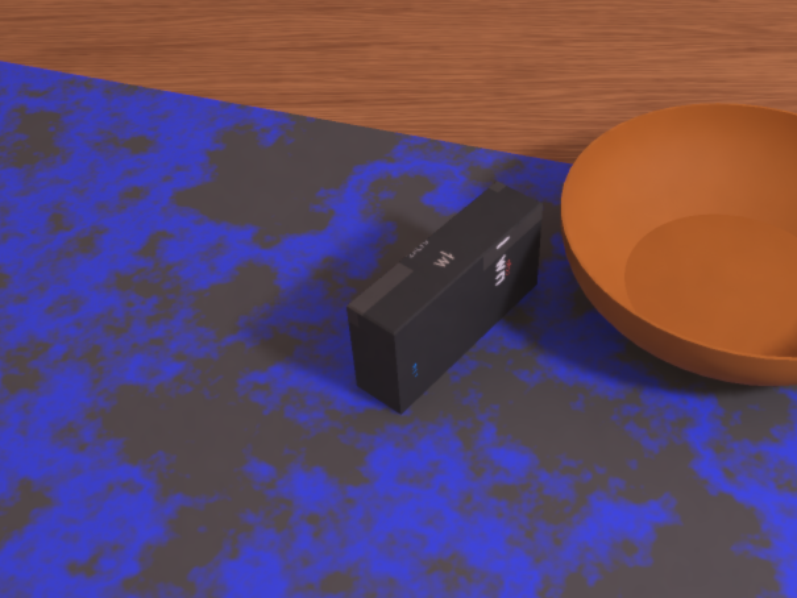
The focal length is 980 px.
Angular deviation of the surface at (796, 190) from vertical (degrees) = 49
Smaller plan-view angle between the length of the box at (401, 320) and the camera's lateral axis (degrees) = 49
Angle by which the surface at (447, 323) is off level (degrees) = 90
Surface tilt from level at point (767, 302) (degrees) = 0
